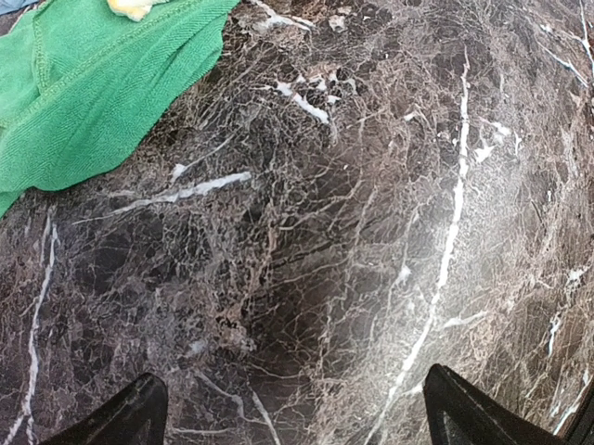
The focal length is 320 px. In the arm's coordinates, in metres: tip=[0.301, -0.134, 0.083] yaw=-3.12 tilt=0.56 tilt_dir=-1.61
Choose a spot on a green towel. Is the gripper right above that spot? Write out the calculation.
Green towel: pixel (91, 76)
Where the gripper would land: (291, 343)
Offset right in the picture: about -0.104 m
Offset up in the picture: about 0.138 m
Picture right, in the arm's axes = (cos(yaw), sin(yaw)) = (cos(-3.12), sin(-3.12)) = (-1.000, -0.022)
Picture up, in the arm's axes = (-sin(yaw), cos(yaw)) = (0.022, -1.000)
Move = offset right * picture right + offset up * picture up = -0.104 * (-1.000, -0.022) + 0.138 * (0.022, -1.000) = (0.107, -0.136) m
New position = tip + move = (0.301, -0.134) + (0.107, -0.136) = (0.408, -0.270) m
Distance to move = sqrt(0.107^2 + (-0.136)^2) = 0.173 m
Lined up (within 0.02 m)? 0.173 >= 0.02, so no
